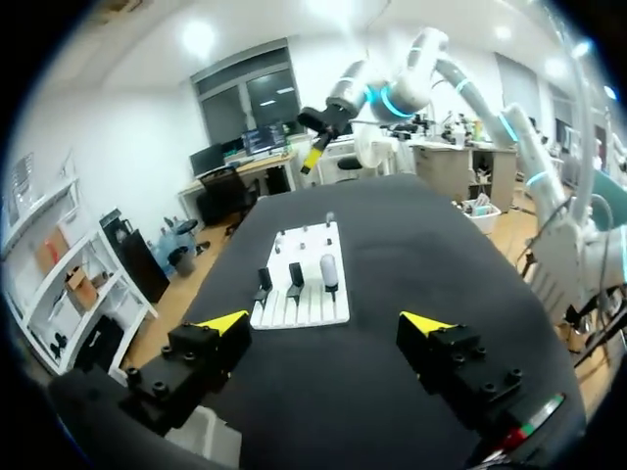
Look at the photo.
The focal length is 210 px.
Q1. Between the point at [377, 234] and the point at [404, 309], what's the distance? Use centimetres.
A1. 21.6 centimetres.

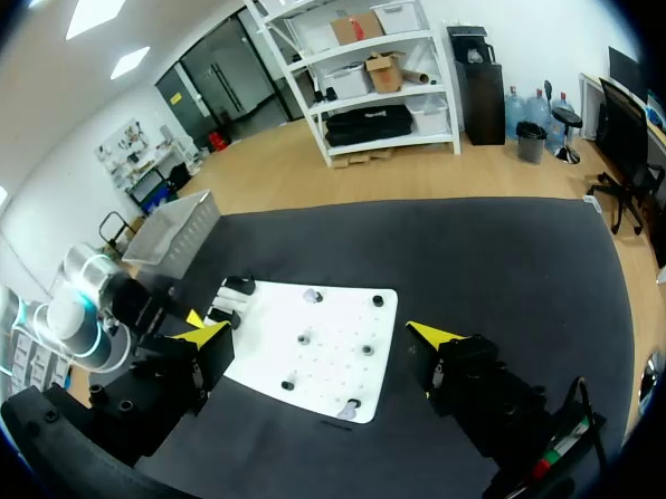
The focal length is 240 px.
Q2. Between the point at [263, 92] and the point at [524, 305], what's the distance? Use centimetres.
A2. 435.0 centimetres.

